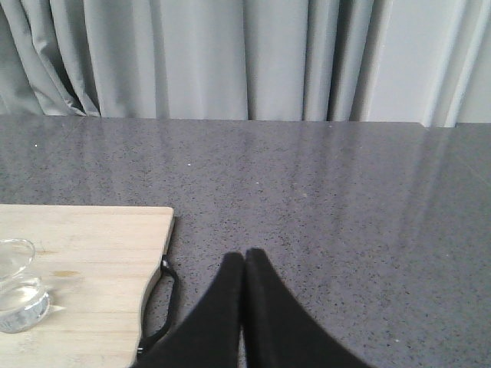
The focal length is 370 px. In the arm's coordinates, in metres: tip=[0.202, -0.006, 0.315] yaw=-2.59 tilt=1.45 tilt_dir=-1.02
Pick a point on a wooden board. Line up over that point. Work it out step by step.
Wooden board: at (97, 260)
Spot straight below the gripper: below the picture
Error right in the picture ≈ -0.153 m
Error up in the picture ≈ 0.211 m
Picture right, in the arm's axes = (cos(yaw), sin(yaw)) = (cos(-2.59), sin(-2.59)) = (-0.852, -0.524)
Picture up, in the arm's axes = (-sin(yaw), cos(yaw)) = (0.524, -0.852)
Move = error right · picture right + error up · picture up = -0.153 · (-0.852, -0.524) + 0.211 · (0.524, -0.852) = (0.241, -0.100) m
Goal = tip + move = (0.202, -0.006) + (0.241, -0.100) = (0.443, -0.106) m
Length of the move = √(0.241² + (-0.100)²) = 0.261 m
Lined up before moving (within 0.02 m)? 0.261 ≥ 0.02, so no
